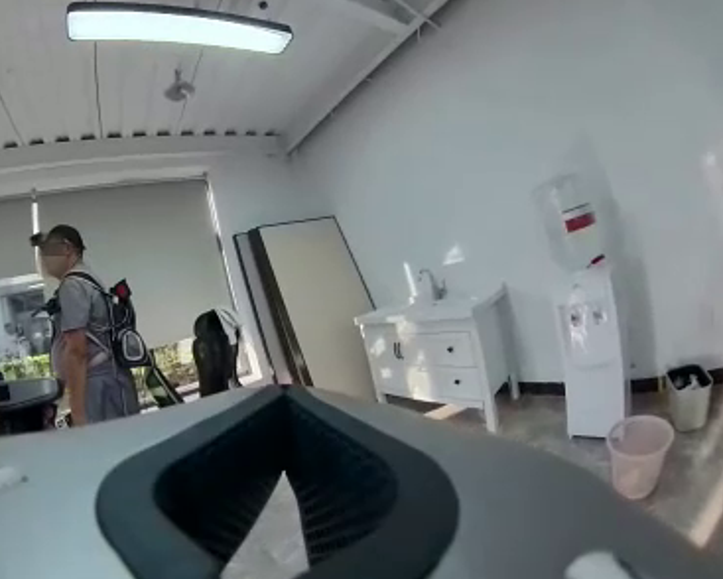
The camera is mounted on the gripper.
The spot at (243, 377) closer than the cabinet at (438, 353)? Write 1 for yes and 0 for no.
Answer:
0
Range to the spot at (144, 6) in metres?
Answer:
0.72 m from the camera.
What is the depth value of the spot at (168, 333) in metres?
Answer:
Roughly 2.44 m from the viewpoint.
